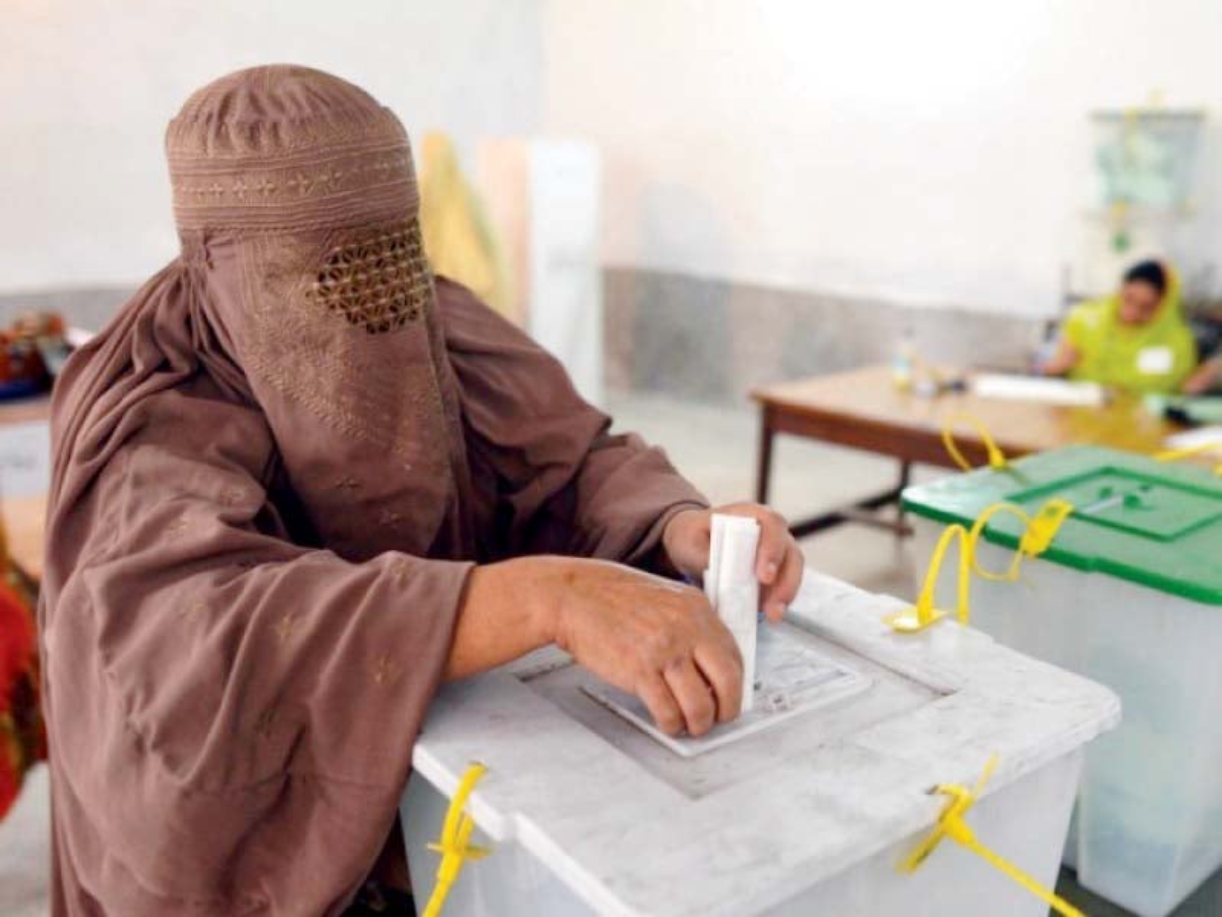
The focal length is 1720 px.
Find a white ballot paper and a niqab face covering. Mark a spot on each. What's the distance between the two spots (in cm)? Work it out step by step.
White ballot paper: pixel (737, 589), depth ≈ 125.2 cm
Niqab face covering: pixel (323, 295), depth ≈ 136.1 cm
Offset in the image plane ≈ 39.1 cm
Depth offset = 136.1 − 125.2 = 10.9 cm
Total distance = √(offset in the image plane² + depth offset²) = √(39.1² + 10.9²) = 40.6 cm
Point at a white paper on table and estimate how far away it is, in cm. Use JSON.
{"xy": [1037, 390], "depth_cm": 346.0}
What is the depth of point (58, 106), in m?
4.524
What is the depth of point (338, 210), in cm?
135.7
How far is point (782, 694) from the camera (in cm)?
126.6
